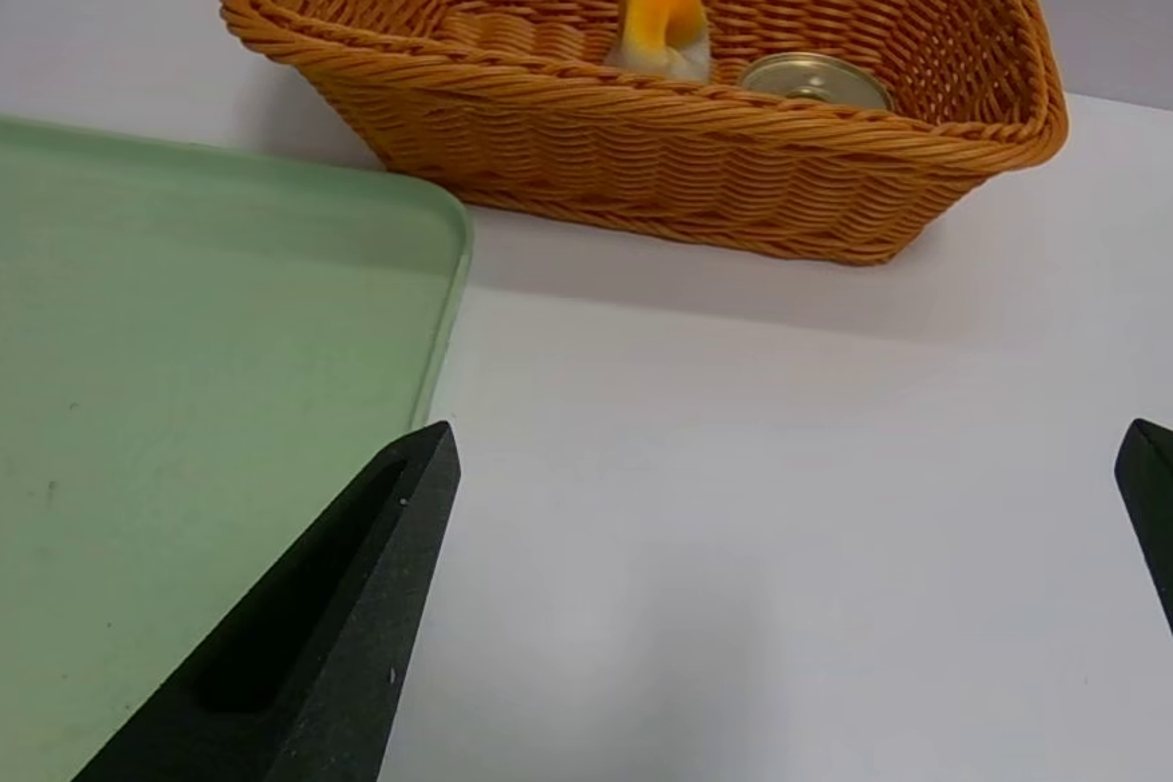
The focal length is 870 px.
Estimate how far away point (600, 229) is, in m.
0.374
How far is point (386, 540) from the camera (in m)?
0.099
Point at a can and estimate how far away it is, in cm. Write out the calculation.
Location: (788, 75)
Edges: (747, 67), (884, 87)
Size in the image = √((884 - 747)² + (87 - 67)²) = 138 px
Real size ≈ 6.0 cm
Depth = focal length · real size / size in the image = 870 · 6.0 / 138 = 37.8 cm
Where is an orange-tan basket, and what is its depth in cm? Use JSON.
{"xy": [473, 88], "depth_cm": 28.0}
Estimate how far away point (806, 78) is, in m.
0.369
